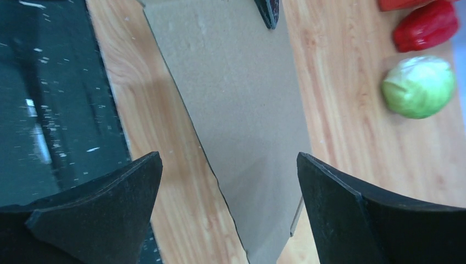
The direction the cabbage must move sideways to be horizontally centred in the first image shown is left.
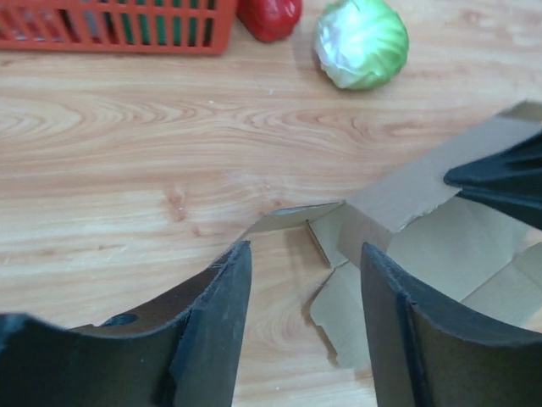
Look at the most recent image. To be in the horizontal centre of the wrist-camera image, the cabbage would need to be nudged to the left.
